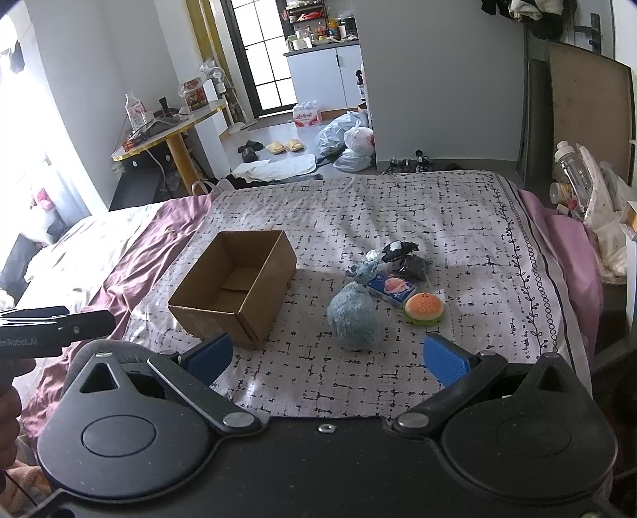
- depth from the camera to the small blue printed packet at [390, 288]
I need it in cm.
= 45.7
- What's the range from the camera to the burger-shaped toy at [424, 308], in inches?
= 16.0
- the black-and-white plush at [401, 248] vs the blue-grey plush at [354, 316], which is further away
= black-and-white plush
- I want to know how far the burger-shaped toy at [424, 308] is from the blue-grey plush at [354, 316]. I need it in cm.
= 11.0
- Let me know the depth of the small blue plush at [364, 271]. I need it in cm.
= 48.9
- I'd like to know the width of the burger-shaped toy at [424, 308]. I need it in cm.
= 6.0
